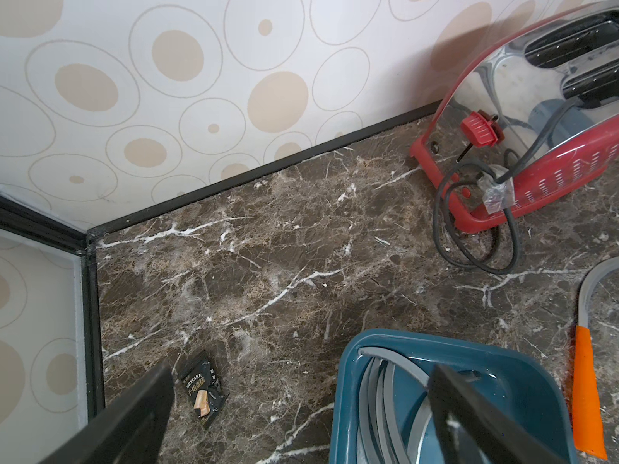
Measured from the camera, point column 490, row 53 is 12.5 inches away.
From the viewpoint of this photo, point column 86, row 400 is 16.0 inches away.
The picture puts point column 75, row 384 at a depth of 16.1 inches.
Seen from the camera, point column 582, row 65 lies at a depth of 11.7 inches.
Point column 407, row 278 has a depth from the camera of 16.3 inches.
A straight line from point column 276, row 211 to point column 490, row 53 would be 13.9 inches long.
Point column 276, row 211 sits 18.2 inches from the camera.
